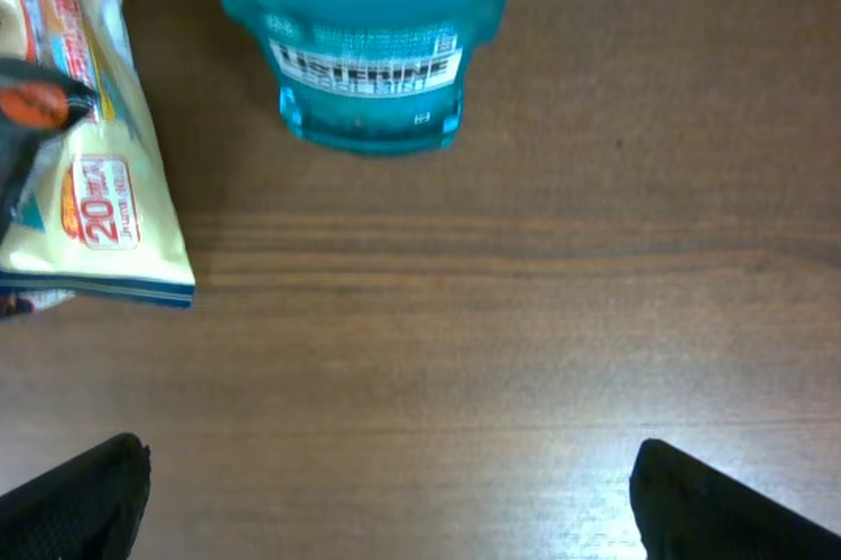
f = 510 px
### Shift the hand to face the blue mouthwash bottle: how much over and up or down?
0.2 inches to the left, 2.7 inches up

### How far away along the pointing direction is the blue mouthwash bottle from the gripper fingertips?
3.0 inches

